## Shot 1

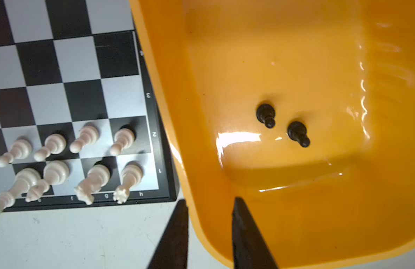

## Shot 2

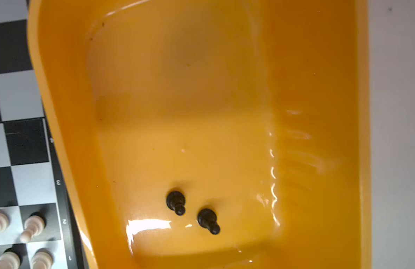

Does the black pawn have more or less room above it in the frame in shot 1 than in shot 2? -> less
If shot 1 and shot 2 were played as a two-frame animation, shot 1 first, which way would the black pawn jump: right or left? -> left
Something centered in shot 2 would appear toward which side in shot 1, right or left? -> right
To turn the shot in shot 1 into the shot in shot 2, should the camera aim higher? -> yes
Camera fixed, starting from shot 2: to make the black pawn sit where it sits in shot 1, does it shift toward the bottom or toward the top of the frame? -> toward the top
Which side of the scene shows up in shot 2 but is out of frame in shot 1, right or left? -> right
